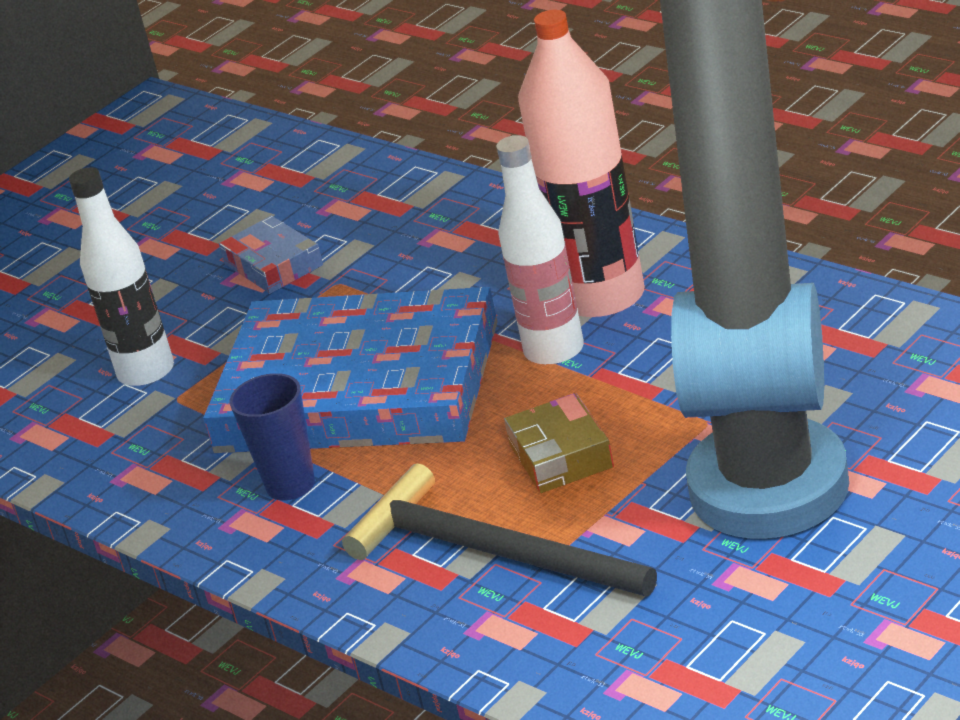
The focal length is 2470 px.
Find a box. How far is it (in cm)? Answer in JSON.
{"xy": [365, 365], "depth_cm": 237.0}
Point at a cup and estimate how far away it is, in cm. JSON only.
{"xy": [275, 433], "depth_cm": 223.8}
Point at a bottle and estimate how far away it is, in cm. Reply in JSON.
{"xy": [581, 168], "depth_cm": 235.0}
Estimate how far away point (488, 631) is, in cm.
208.7
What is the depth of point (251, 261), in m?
2.600
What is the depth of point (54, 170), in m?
2.907
